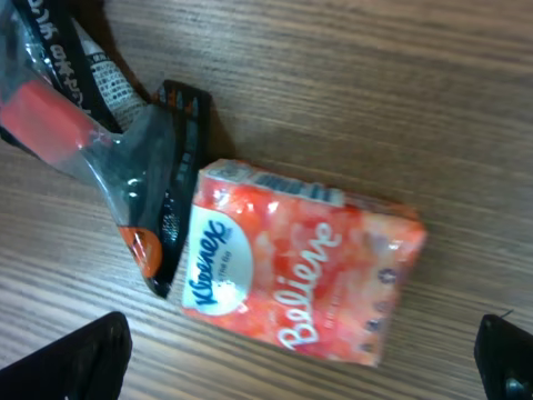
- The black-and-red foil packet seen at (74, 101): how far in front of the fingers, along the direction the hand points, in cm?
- 5.3 cm
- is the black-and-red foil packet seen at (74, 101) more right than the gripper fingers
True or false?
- false
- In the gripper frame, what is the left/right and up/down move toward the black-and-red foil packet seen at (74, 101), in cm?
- left by 7.8 cm and up by 5.1 cm
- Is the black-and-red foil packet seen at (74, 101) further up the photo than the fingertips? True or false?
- true
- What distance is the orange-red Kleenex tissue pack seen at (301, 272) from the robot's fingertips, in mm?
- 20 mm
